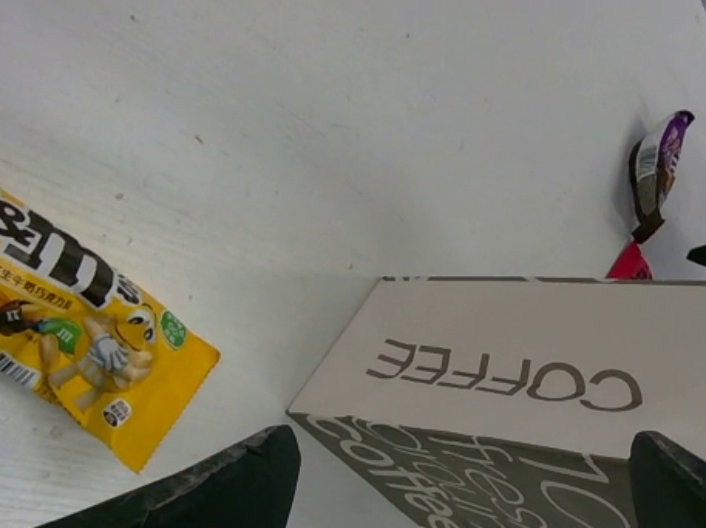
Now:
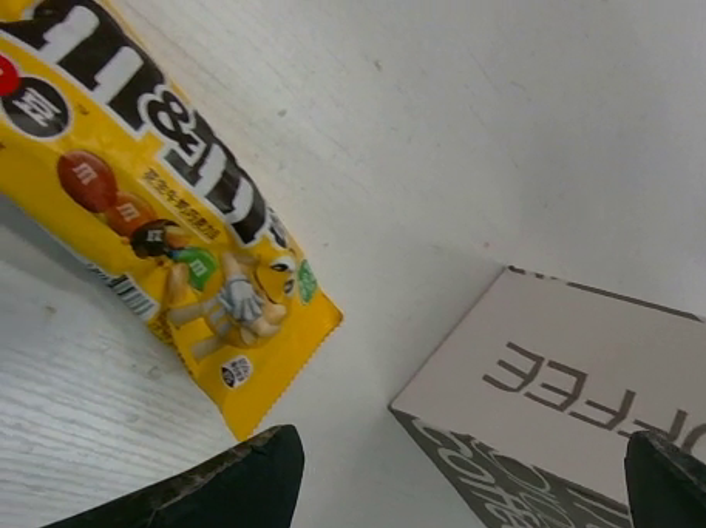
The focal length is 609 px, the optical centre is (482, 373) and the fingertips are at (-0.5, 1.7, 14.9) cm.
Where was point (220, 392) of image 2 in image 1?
[106, 433]
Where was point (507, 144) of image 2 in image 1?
[345, 176]
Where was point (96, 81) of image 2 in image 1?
out of view
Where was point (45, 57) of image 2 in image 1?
out of view
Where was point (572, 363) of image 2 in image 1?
[438, 343]
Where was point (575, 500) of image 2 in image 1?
[442, 448]
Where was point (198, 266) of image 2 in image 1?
[65, 334]
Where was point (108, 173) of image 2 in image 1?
out of view
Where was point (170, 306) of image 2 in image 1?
[49, 371]
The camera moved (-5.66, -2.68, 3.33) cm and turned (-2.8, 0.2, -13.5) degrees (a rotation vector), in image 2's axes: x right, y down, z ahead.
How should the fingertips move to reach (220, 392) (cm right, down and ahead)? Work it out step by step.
In image 1: (106, 433)
Lens distortion: small
Corrected for the turn = (106, 433) rotated by (2.8, -0.2, 13.5) degrees = (103, 314)
Disparity in x = 103 - 220 = -117 px
Pixels from centre = 103 - 482 = -379 px
Depth = (focal length * move right - pixels from centre * move ahead) / disparity = (609 * (-5.66) - (-379) * 3.33) / (-117) = (-3446.94 - (-1262.07)) / (-117) = -2184.87 / (-117) = 18.7 cm
Right of the camera = (x - centre x) * depth / focal length = (220 - 482) * 18.7 / 609 = -8.0 cm
Down from the camera = (y - centre y) * depth / focal length = (392 - 373) * 18.7 / 609 = 0.6 cm
From the fingertips = (right, down, depth) - fingertips = (-8.0, 0.6, 18.7) - (-0.5, 1.7, 14.9) = (-7.5, -1.1, 3.8) cm
Between the fingers? no
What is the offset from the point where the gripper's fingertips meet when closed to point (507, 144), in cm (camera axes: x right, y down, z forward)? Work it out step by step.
In image 1: (345, 176)
Lens distortion: small
Corrected for the turn = (345, 176) rotated by (2.8, -0.2, 13.5) degrees = (395, 115)
Disparity in x = 395 - 507 = -112 px
Pixels from centre = 395 - 482 = -87 px
Depth = (focal length * move right - pixels from centre * move ahead) / disparity = (609 * (-5.66) - (-87) * 3.33) / (-112) = (-3446.94 - (-289.71)) / (-112) = -3157.23 / (-112) = 28.2 cm
Right of the camera = (x - centre x) * depth / focal length = (507 - 482) * 28.2 / 609 = 1.2 cm
Down from the camera = (y - centre y) * depth / focal length = (144 - 373) * 28.2 / 609 = -10.6 cm
From the fingertips = (right, down, depth) - fingertips = (1.2, -10.6, 28.2) - (-0.5, 1.7, 14.9) = (1.7, -12.3, 13.3) cm
Between the fingers? no
